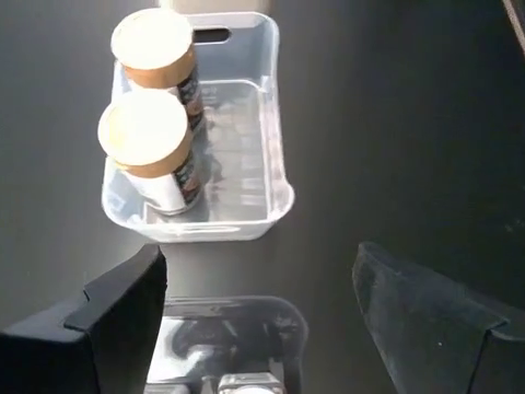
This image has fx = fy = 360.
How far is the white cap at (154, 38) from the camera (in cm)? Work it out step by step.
True span ≈ 6.1 cm
Edges: (112, 38), (191, 38)
Span in the image = 191 − 112 = 79 px
Depth = focal length × true span ÷ span in the image = 360 × 6.1 ÷ 79 = 27.8 cm
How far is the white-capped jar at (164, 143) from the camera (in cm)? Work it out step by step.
True span ≈ 5.4 cm
Edges: (126, 175), (187, 124)
Span in the image = √((187 − 126)² + (175 − 124)²) = 80 px
Depth = focal length × true span ÷ span in the image = 360 × 5.4 ÷ 80 = 24.3 cm
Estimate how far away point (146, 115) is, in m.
0.24
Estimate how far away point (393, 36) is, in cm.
41.2
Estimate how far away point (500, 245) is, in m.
0.32
